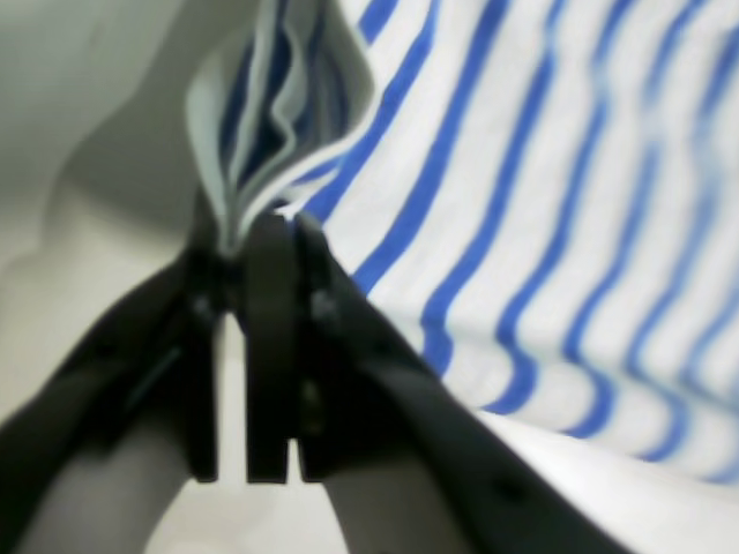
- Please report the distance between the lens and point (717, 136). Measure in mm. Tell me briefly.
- Approximately 212 millimeters.
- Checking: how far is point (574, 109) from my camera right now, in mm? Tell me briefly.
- Somewhere near 191 millimeters.
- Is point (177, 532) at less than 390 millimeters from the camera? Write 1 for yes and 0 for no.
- 1
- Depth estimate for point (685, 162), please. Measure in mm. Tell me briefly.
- Maybe 209 millimeters.
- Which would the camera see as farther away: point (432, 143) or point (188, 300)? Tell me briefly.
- Point (432, 143), I'd say.
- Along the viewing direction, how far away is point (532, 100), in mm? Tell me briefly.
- Its depth is about 184 millimeters.
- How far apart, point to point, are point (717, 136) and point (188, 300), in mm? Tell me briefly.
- About 185 millimeters.
